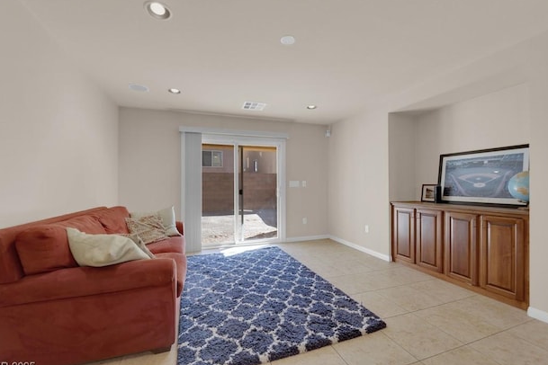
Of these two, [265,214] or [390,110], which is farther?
[265,214]

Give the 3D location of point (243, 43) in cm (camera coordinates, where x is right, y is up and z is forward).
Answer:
(-27, 124, 210)

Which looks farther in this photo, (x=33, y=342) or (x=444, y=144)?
(x=444, y=144)

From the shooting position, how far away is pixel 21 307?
132 cm

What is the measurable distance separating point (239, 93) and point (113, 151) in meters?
2.12

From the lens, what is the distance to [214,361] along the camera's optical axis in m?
1.53

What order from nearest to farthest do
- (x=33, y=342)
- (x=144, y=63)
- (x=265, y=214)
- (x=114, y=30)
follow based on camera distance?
(x=33, y=342), (x=114, y=30), (x=144, y=63), (x=265, y=214)

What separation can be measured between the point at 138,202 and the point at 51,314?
8.72 feet

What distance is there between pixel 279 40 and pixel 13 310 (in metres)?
2.60

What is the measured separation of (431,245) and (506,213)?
903mm

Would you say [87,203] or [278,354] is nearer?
[278,354]

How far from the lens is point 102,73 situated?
2639 mm

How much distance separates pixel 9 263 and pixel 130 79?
2278 mm

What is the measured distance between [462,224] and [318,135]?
2.98 metres

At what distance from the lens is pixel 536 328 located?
1.88 metres

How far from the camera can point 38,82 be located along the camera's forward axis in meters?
1.80

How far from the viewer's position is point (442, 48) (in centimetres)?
221

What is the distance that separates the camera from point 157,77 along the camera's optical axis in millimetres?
2766

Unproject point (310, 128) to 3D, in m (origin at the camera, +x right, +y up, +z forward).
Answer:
(0.77, 1.13, 4.90)

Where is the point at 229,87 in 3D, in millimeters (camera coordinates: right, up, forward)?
(-583, 1225, 3046)

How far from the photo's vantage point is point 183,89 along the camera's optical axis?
10.2 ft

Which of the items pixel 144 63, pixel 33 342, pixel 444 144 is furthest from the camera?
pixel 444 144

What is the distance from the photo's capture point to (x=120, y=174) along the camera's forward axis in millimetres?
3755
